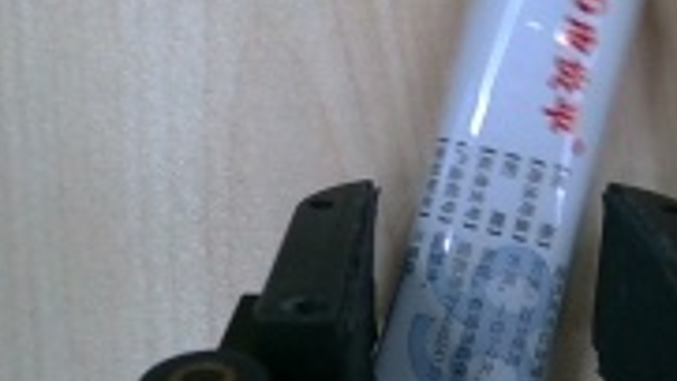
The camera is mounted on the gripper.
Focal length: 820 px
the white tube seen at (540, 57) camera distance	9.7 centimeters
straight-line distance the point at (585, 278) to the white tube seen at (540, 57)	2.9 centimeters
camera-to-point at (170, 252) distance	12.3 centimeters
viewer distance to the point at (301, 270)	7.8 centimeters
